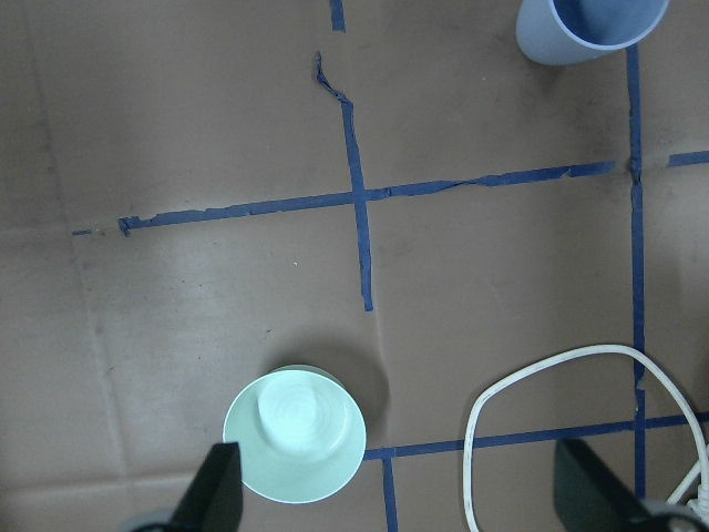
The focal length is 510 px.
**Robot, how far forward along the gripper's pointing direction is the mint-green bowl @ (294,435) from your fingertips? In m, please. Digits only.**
0.301

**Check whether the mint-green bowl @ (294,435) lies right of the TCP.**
no

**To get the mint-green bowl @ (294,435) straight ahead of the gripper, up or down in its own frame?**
down

